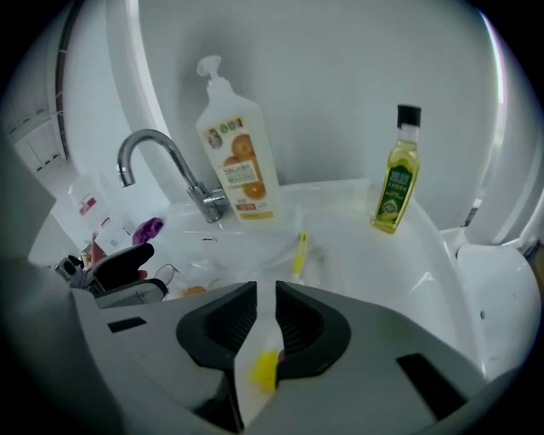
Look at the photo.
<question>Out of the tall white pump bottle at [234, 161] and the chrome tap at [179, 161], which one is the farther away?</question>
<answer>the chrome tap</answer>
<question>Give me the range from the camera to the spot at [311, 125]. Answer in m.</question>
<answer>~0.301 m</answer>
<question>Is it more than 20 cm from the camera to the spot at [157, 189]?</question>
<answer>yep</answer>
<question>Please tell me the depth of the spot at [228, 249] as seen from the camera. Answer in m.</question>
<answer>~0.313 m</answer>
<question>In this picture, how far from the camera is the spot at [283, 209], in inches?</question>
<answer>~10.0 in</answer>
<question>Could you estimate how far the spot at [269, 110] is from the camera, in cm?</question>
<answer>~30.0 cm</answer>
